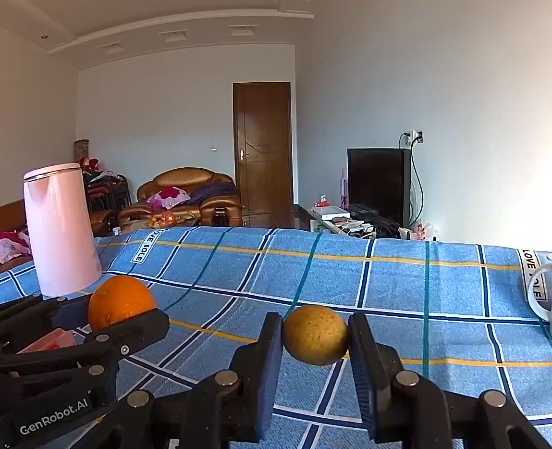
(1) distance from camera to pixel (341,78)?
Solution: 2.522 metres.
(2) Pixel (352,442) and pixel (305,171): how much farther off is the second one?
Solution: 3.989 metres.
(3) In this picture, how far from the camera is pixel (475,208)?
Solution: 1.134 metres.
